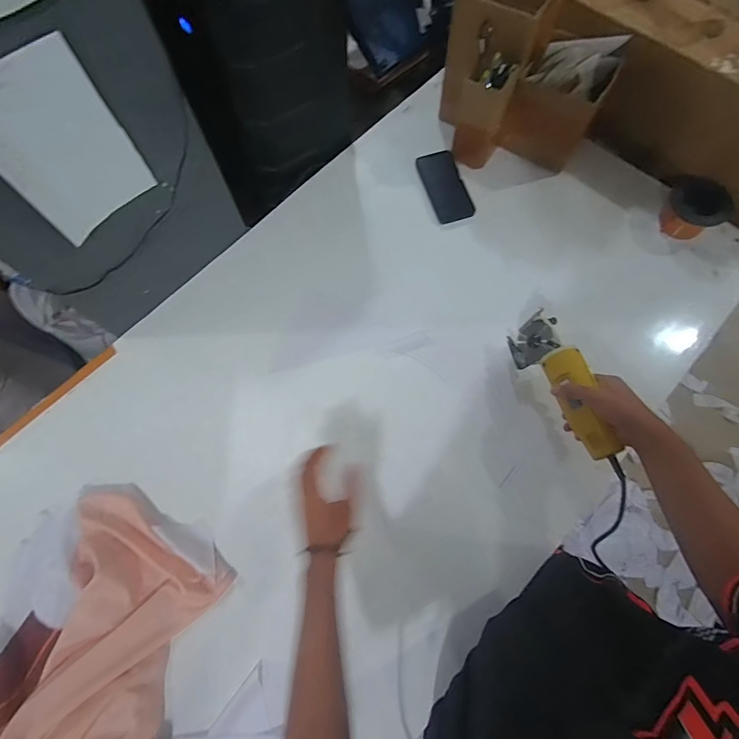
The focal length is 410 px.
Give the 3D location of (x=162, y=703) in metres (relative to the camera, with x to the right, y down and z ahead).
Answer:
(-0.288, 0.464, 0.568)

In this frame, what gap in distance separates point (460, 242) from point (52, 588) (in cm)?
89.8

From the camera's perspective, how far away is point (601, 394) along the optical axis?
1.910 ft

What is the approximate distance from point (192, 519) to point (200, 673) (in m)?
0.209

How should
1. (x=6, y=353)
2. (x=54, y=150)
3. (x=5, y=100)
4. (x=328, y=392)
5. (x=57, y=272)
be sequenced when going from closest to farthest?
(x=5, y=100) → (x=54, y=150) → (x=57, y=272) → (x=328, y=392) → (x=6, y=353)

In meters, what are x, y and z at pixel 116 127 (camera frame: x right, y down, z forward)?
(-0.319, -0.305, 0.514)

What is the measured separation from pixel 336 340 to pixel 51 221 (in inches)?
17.57

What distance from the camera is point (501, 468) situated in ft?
2.201

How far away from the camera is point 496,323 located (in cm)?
75.4

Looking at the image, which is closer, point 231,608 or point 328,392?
point 231,608

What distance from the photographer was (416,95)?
35.63 inches

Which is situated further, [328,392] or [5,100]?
[328,392]

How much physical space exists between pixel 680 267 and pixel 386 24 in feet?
2.907

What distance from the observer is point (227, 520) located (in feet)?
2.144

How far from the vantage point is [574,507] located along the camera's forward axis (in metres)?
0.634

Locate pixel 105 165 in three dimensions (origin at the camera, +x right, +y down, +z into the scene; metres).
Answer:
(-0.347, -0.268, 0.536)

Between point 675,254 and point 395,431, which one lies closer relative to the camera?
point 395,431

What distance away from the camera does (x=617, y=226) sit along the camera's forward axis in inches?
31.89

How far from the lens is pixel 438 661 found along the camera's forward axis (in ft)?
1.932

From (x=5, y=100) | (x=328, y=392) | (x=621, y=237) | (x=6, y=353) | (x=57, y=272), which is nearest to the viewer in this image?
(x=5, y=100)

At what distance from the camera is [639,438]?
1.771ft

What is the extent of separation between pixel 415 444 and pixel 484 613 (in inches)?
10.58

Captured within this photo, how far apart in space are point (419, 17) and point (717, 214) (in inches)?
32.33
